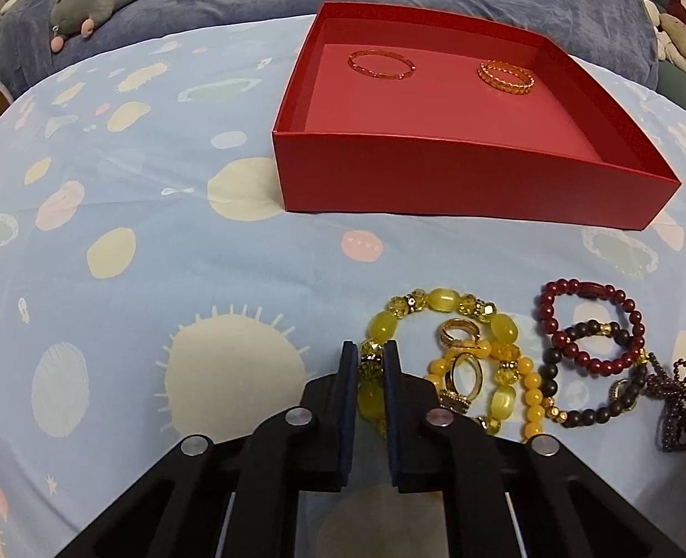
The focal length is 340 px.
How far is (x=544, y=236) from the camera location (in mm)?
165

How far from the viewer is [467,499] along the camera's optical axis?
0.160 ft

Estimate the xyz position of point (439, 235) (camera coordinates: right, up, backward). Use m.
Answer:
(0.048, 0.021, -0.164)

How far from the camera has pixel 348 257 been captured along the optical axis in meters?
0.157

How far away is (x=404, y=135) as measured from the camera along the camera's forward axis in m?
0.127

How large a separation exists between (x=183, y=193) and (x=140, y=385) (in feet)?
0.357

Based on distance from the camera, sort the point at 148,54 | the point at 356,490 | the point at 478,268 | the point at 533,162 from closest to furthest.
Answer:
the point at 356,490
the point at 533,162
the point at 478,268
the point at 148,54

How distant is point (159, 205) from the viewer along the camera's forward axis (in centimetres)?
17.4

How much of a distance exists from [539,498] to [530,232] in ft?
0.497

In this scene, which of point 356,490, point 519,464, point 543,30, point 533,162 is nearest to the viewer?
point 519,464

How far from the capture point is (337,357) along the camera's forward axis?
134 millimetres

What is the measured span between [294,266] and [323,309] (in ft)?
0.083

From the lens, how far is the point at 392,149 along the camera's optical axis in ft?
0.437

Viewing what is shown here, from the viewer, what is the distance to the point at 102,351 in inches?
5.13

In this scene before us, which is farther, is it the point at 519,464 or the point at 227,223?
the point at 227,223

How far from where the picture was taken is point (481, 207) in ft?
0.532

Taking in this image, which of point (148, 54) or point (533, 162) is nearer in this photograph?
point (533, 162)

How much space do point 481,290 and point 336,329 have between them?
6.9 cm

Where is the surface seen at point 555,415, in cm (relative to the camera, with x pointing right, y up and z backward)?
(8.6, -5.8, -11.4)

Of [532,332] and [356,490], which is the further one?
[532,332]

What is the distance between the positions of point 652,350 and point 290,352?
0.192 m

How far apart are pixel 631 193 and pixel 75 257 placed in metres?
0.325

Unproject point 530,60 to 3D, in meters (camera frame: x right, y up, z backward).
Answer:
(0.203, 0.240, -0.278)
